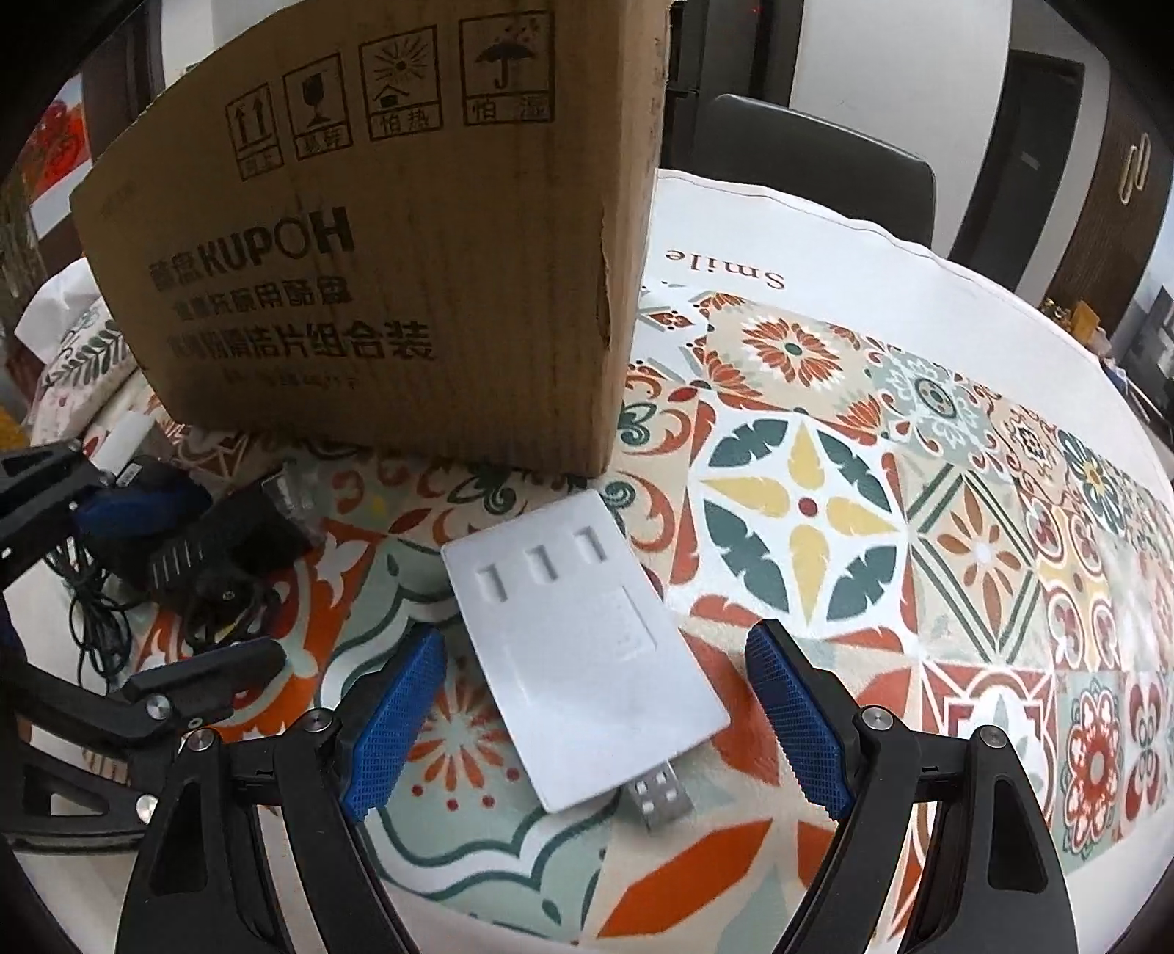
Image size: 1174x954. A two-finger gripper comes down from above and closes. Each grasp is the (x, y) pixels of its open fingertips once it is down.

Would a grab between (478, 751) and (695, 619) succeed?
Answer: Yes

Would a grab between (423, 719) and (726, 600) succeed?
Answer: Yes

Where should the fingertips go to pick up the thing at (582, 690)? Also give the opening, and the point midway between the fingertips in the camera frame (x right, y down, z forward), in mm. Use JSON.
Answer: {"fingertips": [[462, 721], [698, 616]], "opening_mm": 70, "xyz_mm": [-2, 43, 112]}

